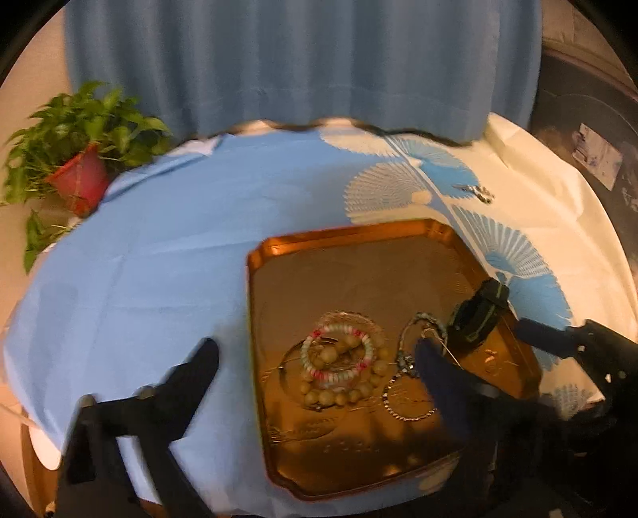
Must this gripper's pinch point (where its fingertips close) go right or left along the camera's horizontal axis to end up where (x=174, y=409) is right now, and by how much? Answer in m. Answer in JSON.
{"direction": "left", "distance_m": 0.050}

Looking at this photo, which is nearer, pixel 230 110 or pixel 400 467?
pixel 400 467

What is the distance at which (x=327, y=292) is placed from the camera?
9.56 inches

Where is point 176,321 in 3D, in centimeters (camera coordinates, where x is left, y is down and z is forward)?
(14.3, 5.2, 21.6)

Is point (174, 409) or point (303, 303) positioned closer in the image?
point (174, 409)

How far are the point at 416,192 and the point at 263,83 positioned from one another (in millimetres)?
435

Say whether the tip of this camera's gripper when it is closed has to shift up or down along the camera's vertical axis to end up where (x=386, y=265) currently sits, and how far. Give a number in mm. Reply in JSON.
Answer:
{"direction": "up", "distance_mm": 40}

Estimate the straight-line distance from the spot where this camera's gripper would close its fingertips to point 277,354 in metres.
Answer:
0.087

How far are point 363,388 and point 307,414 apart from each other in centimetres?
4.8

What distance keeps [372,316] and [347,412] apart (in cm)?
9.2

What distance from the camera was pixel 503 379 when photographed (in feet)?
0.547

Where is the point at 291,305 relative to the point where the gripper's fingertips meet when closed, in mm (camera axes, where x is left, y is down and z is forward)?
(24, -1, 104)

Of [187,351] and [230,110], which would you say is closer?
[187,351]

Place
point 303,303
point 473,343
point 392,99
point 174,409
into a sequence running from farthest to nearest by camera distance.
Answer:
point 392,99 > point 303,303 > point 473,343 > point 174,409

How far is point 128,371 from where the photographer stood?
0.176 metres

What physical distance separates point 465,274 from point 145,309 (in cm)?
37.0

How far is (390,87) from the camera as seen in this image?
41.3cm

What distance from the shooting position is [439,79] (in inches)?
15.28

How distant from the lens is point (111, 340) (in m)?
0.194

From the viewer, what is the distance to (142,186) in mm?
389

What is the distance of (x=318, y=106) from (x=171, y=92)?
357mm

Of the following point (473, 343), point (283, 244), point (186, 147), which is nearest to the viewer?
point (473, 343)

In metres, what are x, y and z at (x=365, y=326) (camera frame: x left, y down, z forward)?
(-0.043, 0.050, 0.216)

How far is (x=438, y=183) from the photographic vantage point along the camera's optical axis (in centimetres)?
38.2

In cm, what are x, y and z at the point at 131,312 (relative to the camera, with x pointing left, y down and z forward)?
(21.1, 4.8, 21.9)

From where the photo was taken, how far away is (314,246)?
282 mm

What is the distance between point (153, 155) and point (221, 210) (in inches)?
13.14
